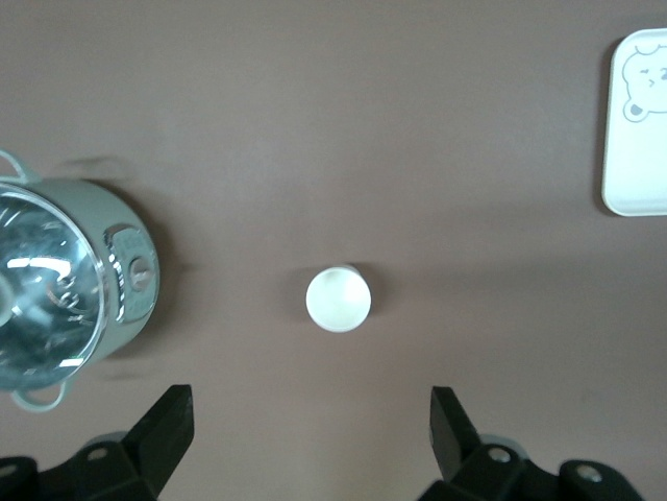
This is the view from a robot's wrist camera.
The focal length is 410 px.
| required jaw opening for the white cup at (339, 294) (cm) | 8 |
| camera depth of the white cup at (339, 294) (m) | 0.50 |
